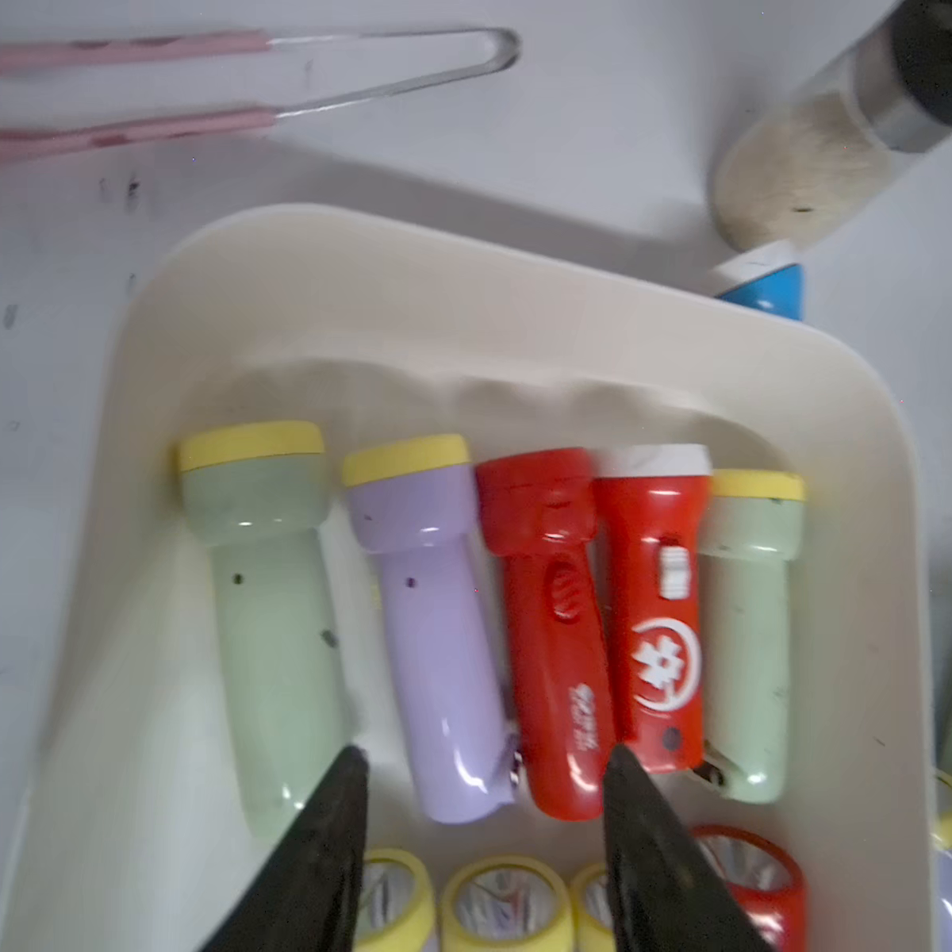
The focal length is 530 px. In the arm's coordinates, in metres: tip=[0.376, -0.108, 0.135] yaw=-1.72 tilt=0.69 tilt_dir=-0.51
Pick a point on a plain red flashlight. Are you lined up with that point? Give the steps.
Plain red flashlight: pixel (547, 635)
Spot straight below the gripper: (411, 676)
Error right in the image ≈ 0.045 m
Error up in the image ≈ 0.011 m
Image right, in the arm's axes = (cos(yaw), sin(yaw)) = (cos(-1.72), sin(-1.72)) = (-0.149, -0.989)
Image up, in the arm's axes = (-sin(yaw), cos(yaw)) = (0.989, -0.149)
Move = error right × image right + error up × image up = 0.045 × (-0.149, -0.989) + 0.011 × (0.989, -0.149) = (0.004, -0.046) m
New position = tip + move = (0.376, -0.108) + (0.004, -0.046) = (0.380, -0.154) m
Length of the move = √(0.004² + (-0.046)²) = 0.046 m
Lined up (within 0.02 m)? 0.046 ≥ 0.02, so no
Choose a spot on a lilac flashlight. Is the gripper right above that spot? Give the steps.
Lilac flashlight: pixel (439, 643)
Spot straight below the gripper: (411, 676)
Error right in the image ≈ 0.009 m
Error up in the image ≈ 0.009 m
Image right, in the arm's axes = (cos(yaw), sin(yaw)) = (cos(-1.72), sin(-1.72)) = (-0.149, -0.989)
Image up, in the arm's axes = (-sin(yaw), cos(yaw)) = (0.989, -0.149)
Move = error right × image right + error up × image up = 0.009 × (-0.149, -0.989) + 0.009 × (0.989, -0.149) = (0.008, -0.010) m
New position = tip + move = (0.376, -0.108) + (0.008, -0.010) = (0.384, -0.118) m
Length of the move = √(0.008² + (-0.010)²) = 0.013 m
Lined up (within 0.02 m)? 0.013 < 0.02, so yes
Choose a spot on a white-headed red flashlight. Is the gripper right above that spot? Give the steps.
White-headed red flashlight: pixel (654, 627)
Spot straight below the gripper: (411, 676)
Error right in the image ≈ 0.088 m
Error up in the image ≈ 0.011 m
Image right, in the arm's axes = (cos(yaw), sin(yaw)) = (cos(-1.72), sin(-1.72)) = (-0.149, -0.989)
Image up, in the arm's axes = (-sin(yaw), cos(yaw)) = (0.989, -0.149)
Move = error right × image right + error up × image up = 0.088 × (-0.149, -0.989) + 0.011 × (0.989, -0.149) = (-0.002, -0.089) m
New position = tip + move = (0.376, -0.108) + (-0.002, -0.089) = (0.374, -0.197) m
Length of the move = √((-0.002)² + (-0.089)²) = 0.089 m
Lined up (within 0.02 m)? 0.089 ≥ 0.02, so no
